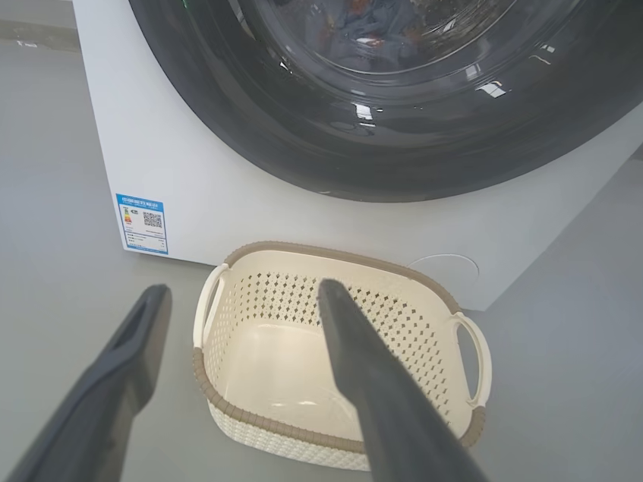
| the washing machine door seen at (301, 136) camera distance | 36.7 centimetres |
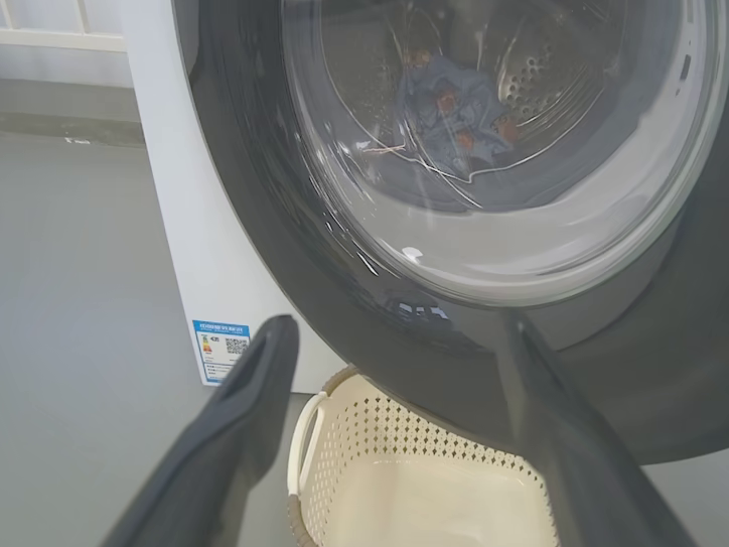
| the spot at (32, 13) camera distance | 108.9 centimetres |
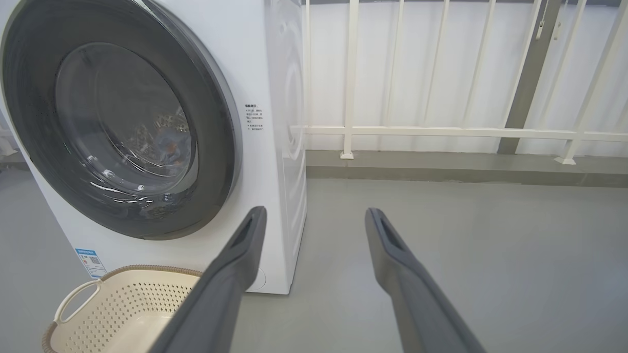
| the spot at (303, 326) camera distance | 56.5 centimetres |
